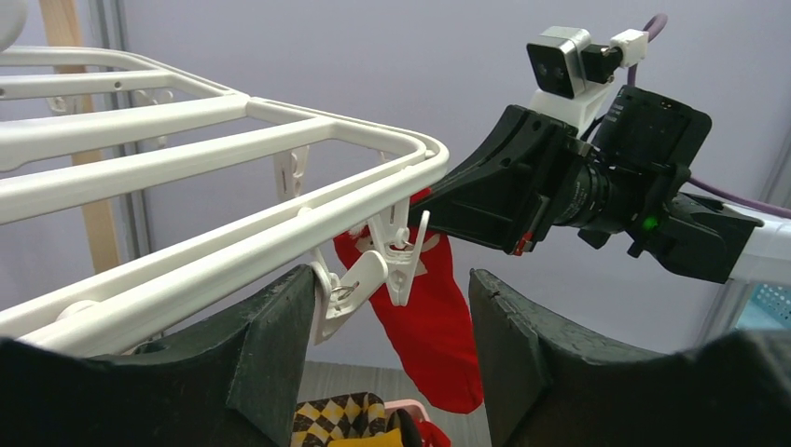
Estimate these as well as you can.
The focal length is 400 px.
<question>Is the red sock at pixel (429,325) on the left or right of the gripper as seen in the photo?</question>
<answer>right</answer>
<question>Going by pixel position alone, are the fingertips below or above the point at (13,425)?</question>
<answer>above</answer>
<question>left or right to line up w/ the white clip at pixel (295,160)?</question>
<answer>left</answer>
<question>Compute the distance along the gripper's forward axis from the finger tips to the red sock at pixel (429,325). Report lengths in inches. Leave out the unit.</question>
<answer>2.7</answer>
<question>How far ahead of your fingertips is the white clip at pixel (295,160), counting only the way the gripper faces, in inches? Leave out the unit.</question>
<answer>4.9</answer>
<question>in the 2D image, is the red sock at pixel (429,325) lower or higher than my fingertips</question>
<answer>lower</answer>
